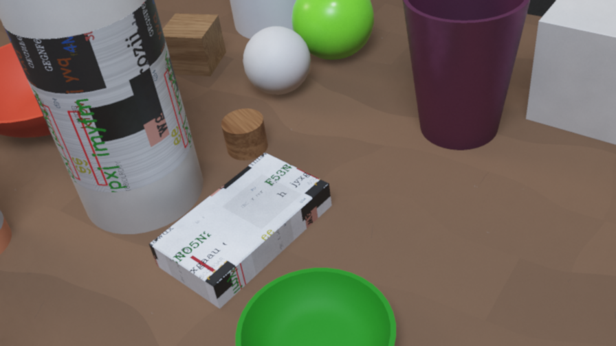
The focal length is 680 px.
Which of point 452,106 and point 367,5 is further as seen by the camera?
point 367,5

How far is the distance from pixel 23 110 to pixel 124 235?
203 millimetres

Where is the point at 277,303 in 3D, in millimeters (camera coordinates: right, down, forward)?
(-18, 77, 400)

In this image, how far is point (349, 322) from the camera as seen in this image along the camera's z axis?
0.393 meters

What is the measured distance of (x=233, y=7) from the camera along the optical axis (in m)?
0.658

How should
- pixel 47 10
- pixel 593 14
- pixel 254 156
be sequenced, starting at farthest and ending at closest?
pixel 254 156 > pixel 593 14 > pixel 47 10

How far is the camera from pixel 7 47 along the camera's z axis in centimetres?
61.6

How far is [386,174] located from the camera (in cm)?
49.3

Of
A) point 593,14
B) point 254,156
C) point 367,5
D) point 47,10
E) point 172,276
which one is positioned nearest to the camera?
point 47,10

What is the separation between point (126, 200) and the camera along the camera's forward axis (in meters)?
0.453

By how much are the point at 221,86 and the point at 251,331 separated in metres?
0.279

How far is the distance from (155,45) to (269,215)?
0.420ft

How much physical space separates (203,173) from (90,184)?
0.093 metres

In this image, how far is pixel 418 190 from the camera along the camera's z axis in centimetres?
47.6

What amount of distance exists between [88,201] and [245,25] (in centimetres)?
26.6

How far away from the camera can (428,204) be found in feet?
1.526

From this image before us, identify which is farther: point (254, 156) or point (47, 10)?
point (254, 156)

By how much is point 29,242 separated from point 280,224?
7.24 inches

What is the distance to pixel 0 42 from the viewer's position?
713mm

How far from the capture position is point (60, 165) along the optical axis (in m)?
0.541

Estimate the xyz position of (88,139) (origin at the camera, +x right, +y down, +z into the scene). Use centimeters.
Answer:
(-13.5, -2.1, 41.8)

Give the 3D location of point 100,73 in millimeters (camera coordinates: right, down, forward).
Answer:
(-119, -57, 390)

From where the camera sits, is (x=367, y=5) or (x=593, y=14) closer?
(x=593, y=14)
